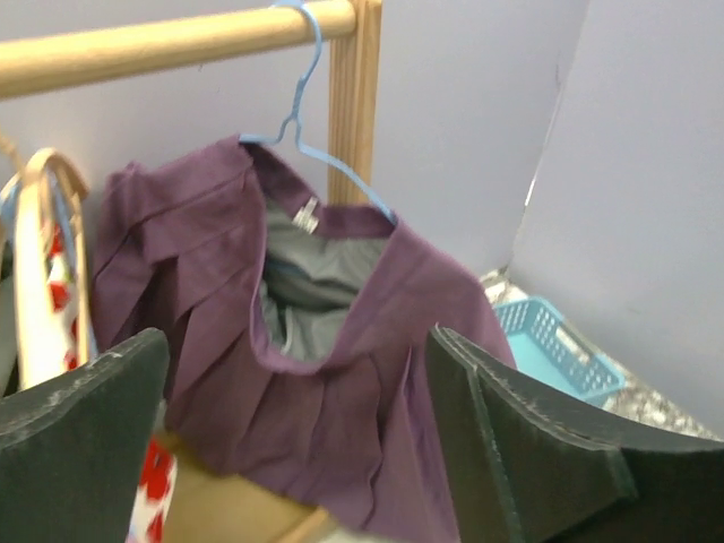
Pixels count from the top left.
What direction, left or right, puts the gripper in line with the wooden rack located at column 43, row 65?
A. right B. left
B

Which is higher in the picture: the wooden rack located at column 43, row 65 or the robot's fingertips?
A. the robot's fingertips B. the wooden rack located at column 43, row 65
B

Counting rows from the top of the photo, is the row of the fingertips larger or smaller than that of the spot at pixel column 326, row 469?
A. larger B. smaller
B

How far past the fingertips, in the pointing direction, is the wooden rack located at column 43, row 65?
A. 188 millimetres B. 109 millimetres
A

